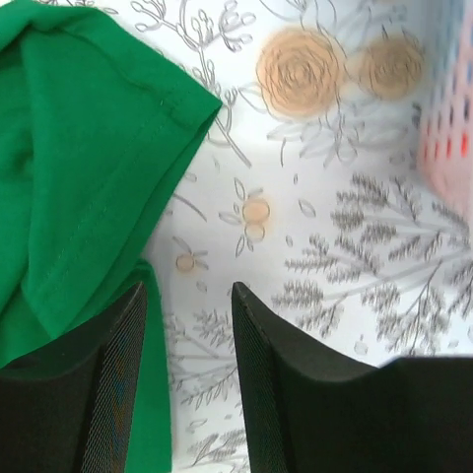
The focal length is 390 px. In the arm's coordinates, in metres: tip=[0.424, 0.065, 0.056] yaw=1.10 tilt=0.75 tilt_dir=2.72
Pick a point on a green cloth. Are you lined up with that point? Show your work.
Green cloth: pixel (38, 137)
Where the gripper would land if it went straight down: (192, 269)
Offset right in the picture ≈ -0.068 m
Offset up in the picture ≈ 0.062 m
Picture right, in the arm's axes = (cos(yaw), sin(yaw)) = (cos(1.10), sin(1.10)) = (0.454, 0.891)
Picture up, in the arm's axes = (-sin(yaw), cos(yaw)) = (-0.891, 0.454)
Move = offset right * picture right + offset up * picture up = -0.068 * (0.454, 0.891) + 0.062 * (-0.891, 0.454) = (-0.086, -0.032) m
New position = tip + move = (0.424, 0.065) + (-0.086, -0.032) = (0.338, 0.033) m
Length of the move = sqrt((-0.086)^2 + (-0.032)^2) = 0.092 m
Lined up (within 0.02 m)? 0.092 >= 0.02, so no
